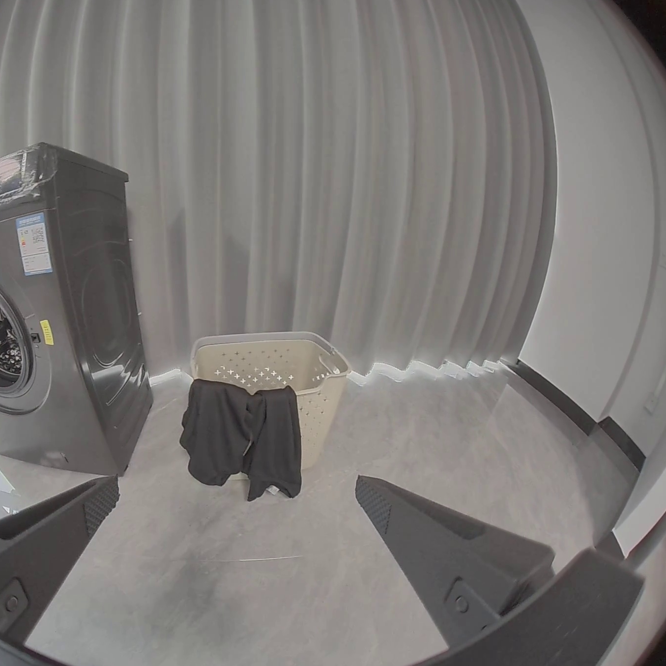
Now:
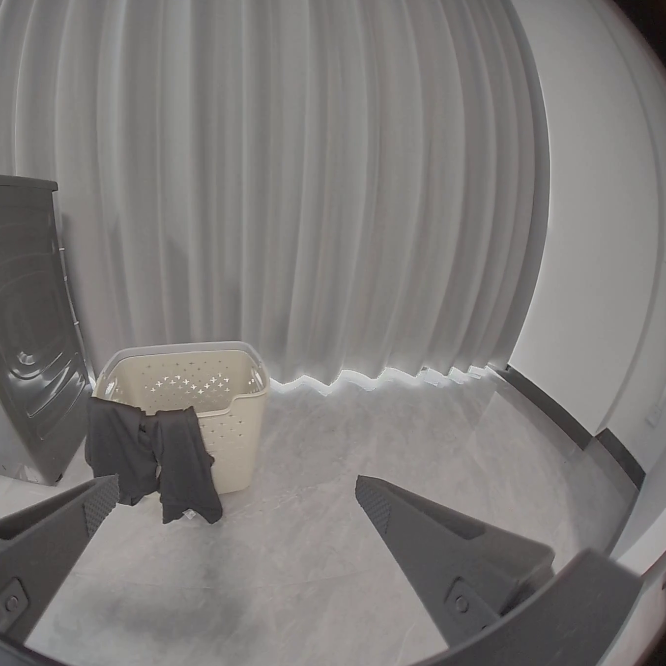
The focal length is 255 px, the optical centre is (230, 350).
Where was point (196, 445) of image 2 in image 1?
[293, 421]
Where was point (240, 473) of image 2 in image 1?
[315, 450]
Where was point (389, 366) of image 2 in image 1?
[415, 360]
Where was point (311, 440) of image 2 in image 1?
[359, 423]
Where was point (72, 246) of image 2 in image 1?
[132, 238]
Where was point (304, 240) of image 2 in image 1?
[352, 243]
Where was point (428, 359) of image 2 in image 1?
[449, 353]
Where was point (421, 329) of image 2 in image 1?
[445, 325]
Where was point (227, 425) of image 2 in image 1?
[314, 403]
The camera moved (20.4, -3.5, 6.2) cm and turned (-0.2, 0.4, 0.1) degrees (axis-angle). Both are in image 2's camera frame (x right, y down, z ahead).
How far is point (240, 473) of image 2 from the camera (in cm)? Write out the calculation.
Match in image 1: (315, 450)
Lens distortion: too large to triangulate
Estimated depth ~ 61.9 cm
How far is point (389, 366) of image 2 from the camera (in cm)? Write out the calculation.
Match in image 1: (415, 360)
Lens distortion: too large to triangulate
Estimated depth ~ 114.7 cm
